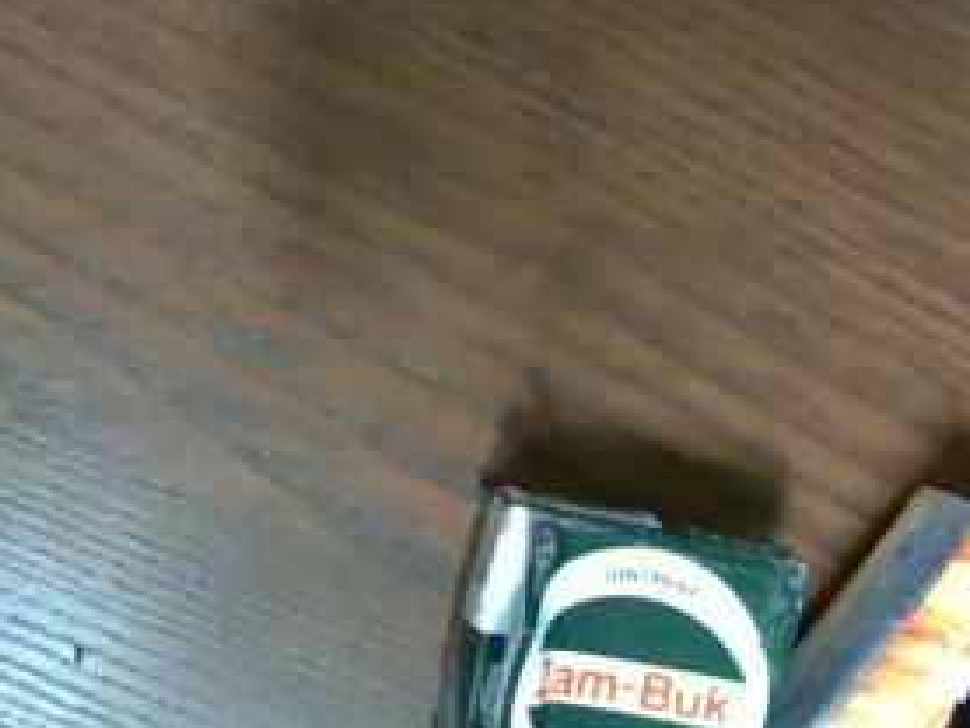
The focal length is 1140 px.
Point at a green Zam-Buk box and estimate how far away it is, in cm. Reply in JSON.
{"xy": [628, 617], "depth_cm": 21.4}
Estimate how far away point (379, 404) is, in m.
0.238
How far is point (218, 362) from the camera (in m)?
0.235
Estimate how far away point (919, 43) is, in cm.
24.4
